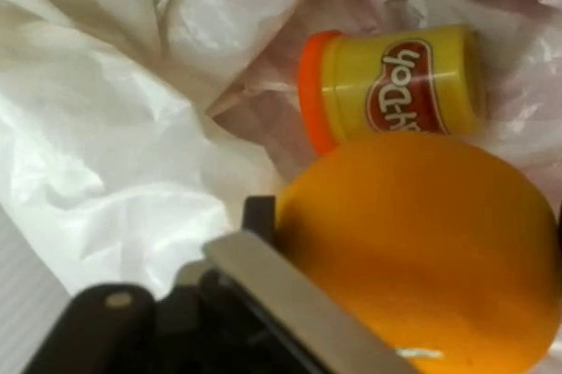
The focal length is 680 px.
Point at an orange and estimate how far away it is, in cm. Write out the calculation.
Pixel: (413, 219)
Edge pixels: (326, 155), (553, 338)
Size in the image = √((553 − 326)² + (338 − 155)²) = 292 px
Actual size ≈ 6.1 cm
Depth = focal length × actual size / size in the image = 680 × 6.1 / 292 = 14.2 cm
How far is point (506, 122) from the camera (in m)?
0.25
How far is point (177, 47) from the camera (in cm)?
25.0
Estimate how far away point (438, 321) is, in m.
0.13
